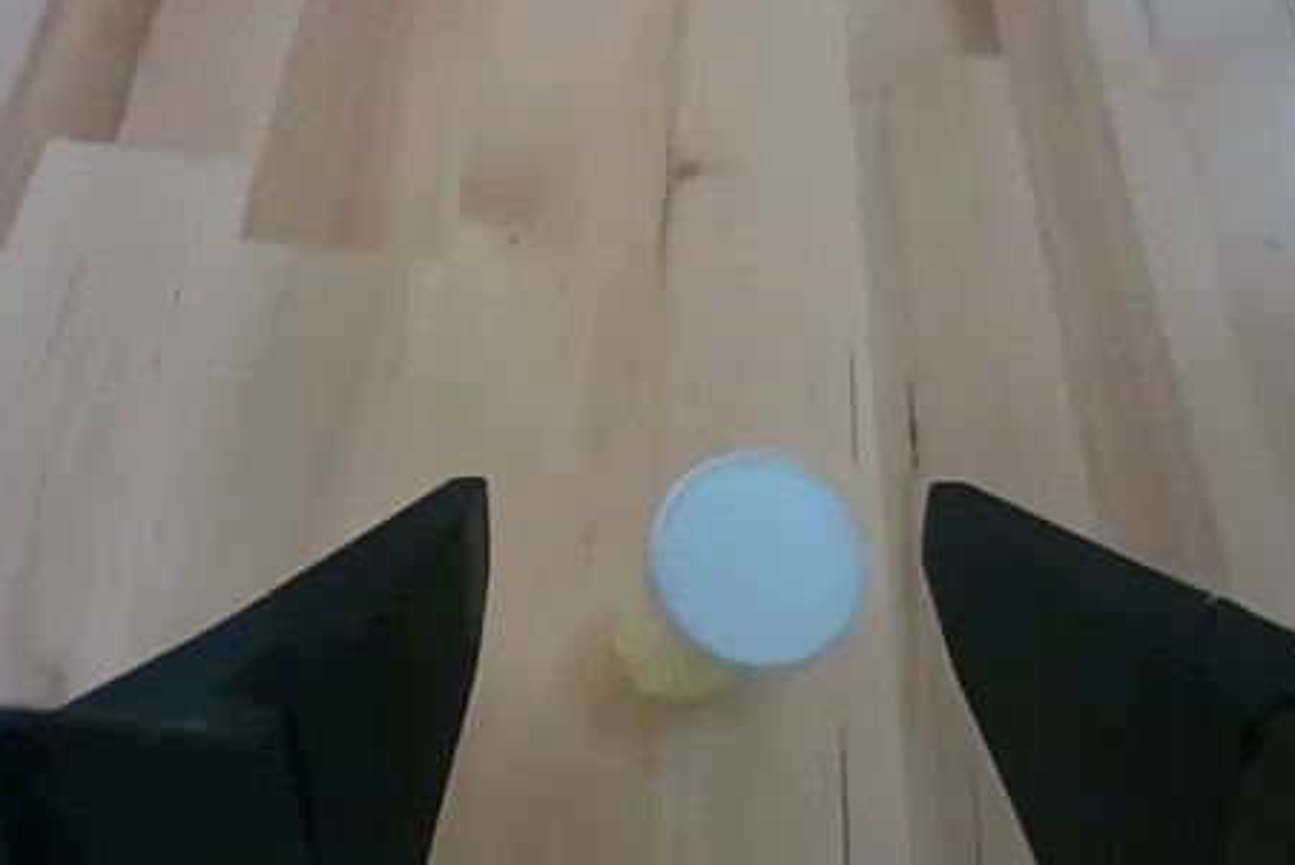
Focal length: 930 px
Q1. Looking at the picture, what's the actual width of the white cap? Reply in plain English.
A1. Somewhere near 2.5 cm.

